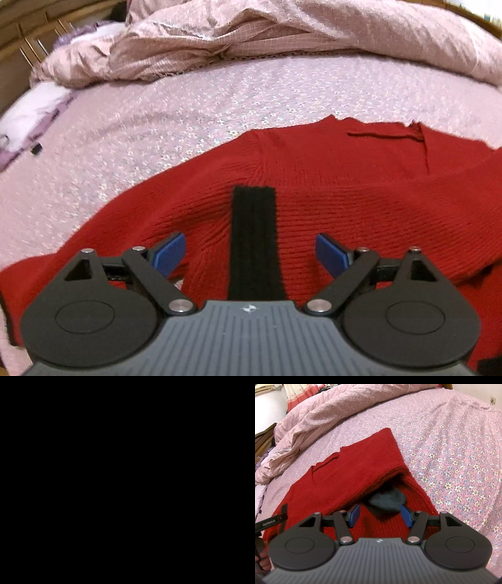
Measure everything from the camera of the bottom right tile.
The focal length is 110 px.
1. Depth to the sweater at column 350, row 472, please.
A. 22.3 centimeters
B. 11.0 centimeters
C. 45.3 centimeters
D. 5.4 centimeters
A.
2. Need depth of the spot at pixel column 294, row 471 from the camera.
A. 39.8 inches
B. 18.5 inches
B.
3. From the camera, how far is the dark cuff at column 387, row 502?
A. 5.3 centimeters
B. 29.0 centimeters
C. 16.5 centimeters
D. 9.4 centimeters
C.
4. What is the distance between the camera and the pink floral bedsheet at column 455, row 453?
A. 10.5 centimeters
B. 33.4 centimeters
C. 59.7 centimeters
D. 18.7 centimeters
D.
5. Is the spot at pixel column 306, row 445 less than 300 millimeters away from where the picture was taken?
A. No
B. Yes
A.
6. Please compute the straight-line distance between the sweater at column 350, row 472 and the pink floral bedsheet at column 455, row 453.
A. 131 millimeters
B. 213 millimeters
B.
